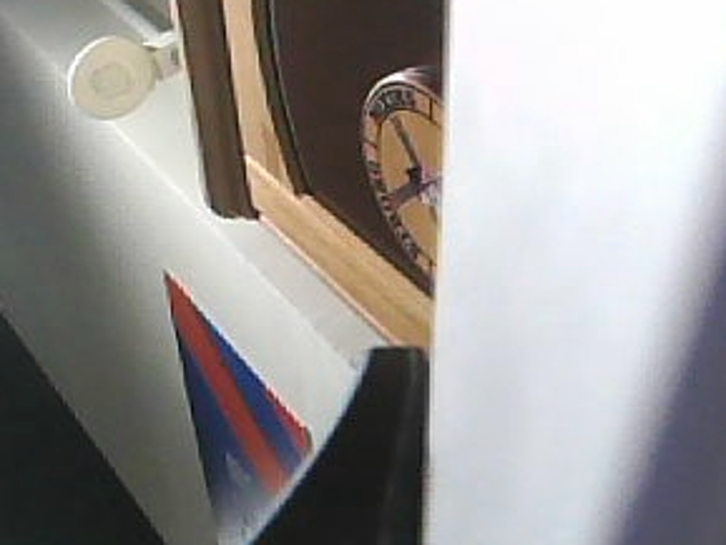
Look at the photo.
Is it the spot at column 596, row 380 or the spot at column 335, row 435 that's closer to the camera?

spot at column 596, row 380

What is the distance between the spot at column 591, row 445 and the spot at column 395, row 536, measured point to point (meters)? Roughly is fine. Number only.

0.03

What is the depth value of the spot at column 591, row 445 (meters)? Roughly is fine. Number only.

0.07

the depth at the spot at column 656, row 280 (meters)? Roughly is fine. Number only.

0.06

